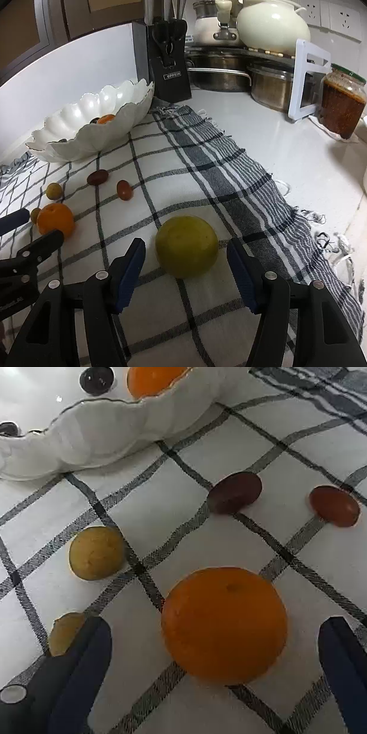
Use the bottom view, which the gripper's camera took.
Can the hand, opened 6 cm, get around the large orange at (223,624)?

yep

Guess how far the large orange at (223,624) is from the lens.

Around 12.2 cm.

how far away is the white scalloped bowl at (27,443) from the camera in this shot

Around 16.3 cm.

